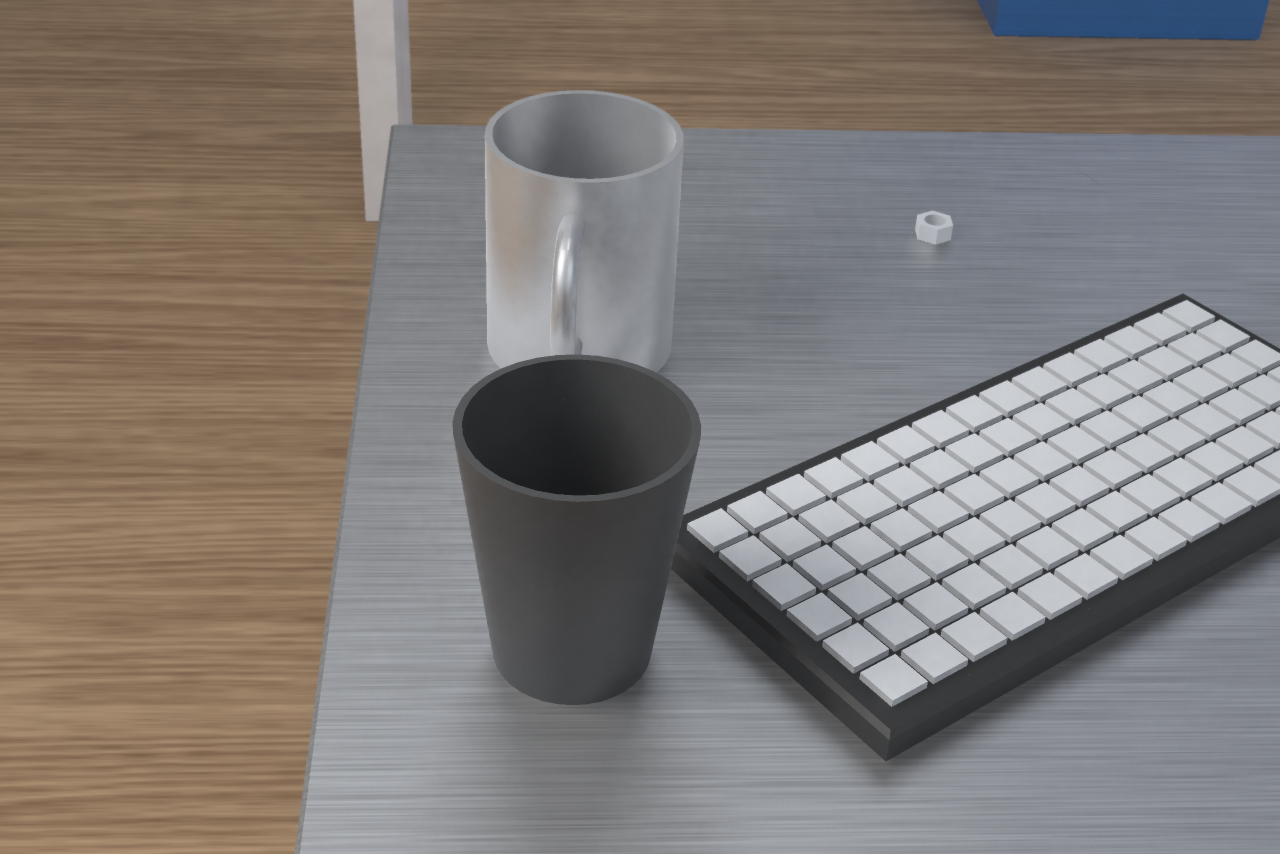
(1) Say how far the nut seen at <934, 227> is from the mug seen at <582, 228>.
Solution: 23.4cm.
(2) I'm trying to tell which is farther from the camera, the nut seen at <934, 227> or the mug seen at <582, 228>.
Solution: The nut.
(3) Is the cup seen at <573, 551> or is the spot at <1170, 475> the farther one from the camera?
Solution: The spot at <1170, 475>.
(4) I want to know how far the keyboard seen at <1002, 522> is from the camera.
Solution: 68.3cm.
(5) how far is the spot at <621, 37> from the keyboard seen at <1002, 522> in real life
Solution: 200.1cm.
(6) Does the spot at <517, 228> fall at a range of less than 45cm from the camera? Answer yes or no.
Solution: No.
(7) What's the 3D distance the cup seen at <573, 551> to the spot at <519, 717>?
Solution: 7.8cm.
